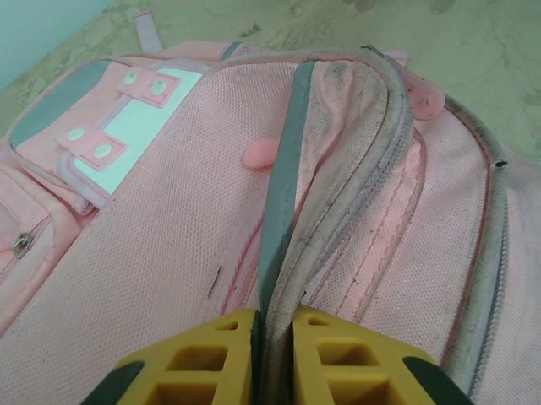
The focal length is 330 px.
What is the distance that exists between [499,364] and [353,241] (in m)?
0.053

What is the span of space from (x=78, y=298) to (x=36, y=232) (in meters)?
0.078

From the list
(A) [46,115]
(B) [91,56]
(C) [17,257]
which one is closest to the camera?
(C) [17,257]

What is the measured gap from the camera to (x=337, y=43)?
371mm

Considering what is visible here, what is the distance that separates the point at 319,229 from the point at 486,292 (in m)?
0.053

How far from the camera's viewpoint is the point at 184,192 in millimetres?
157

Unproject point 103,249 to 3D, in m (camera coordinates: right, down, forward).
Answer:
(-0.079, 0.024, 0.158)

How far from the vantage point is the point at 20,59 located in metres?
0.493

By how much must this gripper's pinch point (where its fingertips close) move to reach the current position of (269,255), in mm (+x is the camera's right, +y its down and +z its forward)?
(0, -18, 3)

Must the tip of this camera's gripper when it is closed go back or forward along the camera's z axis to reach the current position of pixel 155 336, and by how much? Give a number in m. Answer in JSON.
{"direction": "forward", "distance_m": 0.038}

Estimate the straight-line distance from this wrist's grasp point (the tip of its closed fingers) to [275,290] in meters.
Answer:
0.016

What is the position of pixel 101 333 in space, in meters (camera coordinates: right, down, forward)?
(-0.070, 0.056, 0.138)

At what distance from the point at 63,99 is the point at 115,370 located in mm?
272

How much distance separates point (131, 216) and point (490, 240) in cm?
15.0

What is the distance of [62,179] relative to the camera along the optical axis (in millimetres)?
210

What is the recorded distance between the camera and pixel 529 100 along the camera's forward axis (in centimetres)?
28.7

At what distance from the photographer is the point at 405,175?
4.45 inches

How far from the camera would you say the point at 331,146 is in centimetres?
11.0

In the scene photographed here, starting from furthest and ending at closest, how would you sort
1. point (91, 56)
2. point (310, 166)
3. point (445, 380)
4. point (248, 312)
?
1. point (91, 56)
2. point (310, 166)
3. point (248, 312)
4. point (445, 380)

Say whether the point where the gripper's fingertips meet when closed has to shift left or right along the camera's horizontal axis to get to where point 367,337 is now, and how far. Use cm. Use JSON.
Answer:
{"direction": "right", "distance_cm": 2.1}

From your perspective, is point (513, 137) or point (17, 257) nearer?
point (17, 257)

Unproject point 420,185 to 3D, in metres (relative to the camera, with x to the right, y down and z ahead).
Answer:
(0.053, -0.005, 0.113)

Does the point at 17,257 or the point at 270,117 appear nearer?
the point at 270,117

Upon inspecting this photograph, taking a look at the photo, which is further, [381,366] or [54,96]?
[54,96]

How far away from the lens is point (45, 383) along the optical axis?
0.439 ft

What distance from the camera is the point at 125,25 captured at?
0.472 metres

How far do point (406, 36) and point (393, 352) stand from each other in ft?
1.254
